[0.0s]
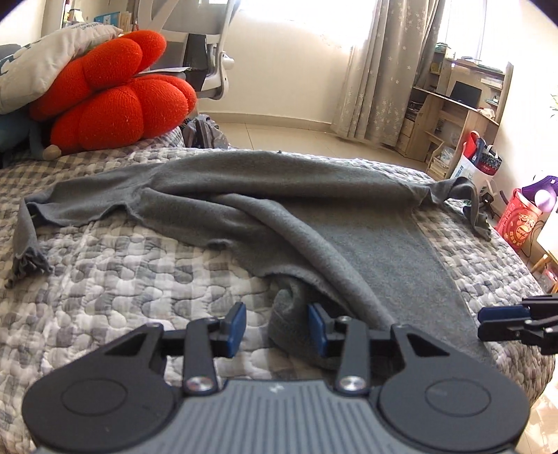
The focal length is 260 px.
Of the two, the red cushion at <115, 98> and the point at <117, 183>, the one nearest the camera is the point at <117, 183>.
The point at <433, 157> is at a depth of 182.2 centimetres.
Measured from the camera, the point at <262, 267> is 20.5 centimetres away.
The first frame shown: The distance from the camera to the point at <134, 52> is 35.6 centimetres.
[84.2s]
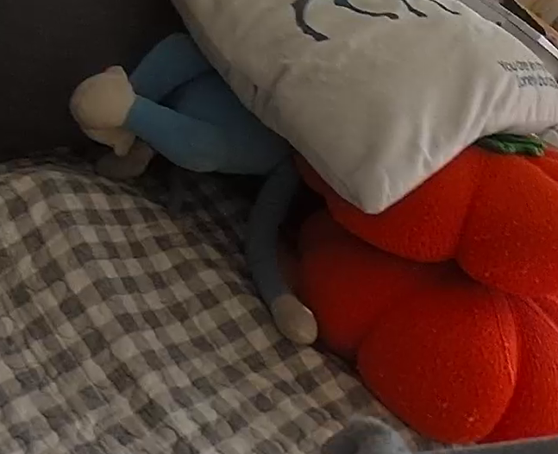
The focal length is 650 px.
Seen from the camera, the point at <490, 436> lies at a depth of 52.9 centimetres.
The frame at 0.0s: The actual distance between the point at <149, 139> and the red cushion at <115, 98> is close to 13.0 centimetres.
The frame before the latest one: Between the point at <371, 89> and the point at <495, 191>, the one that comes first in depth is the point at <495, 191>.
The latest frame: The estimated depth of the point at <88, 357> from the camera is 44.7 centimetres.
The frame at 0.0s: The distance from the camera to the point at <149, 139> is 47.8 centimetres.
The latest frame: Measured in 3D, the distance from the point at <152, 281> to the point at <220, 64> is 20.1 centimetres.
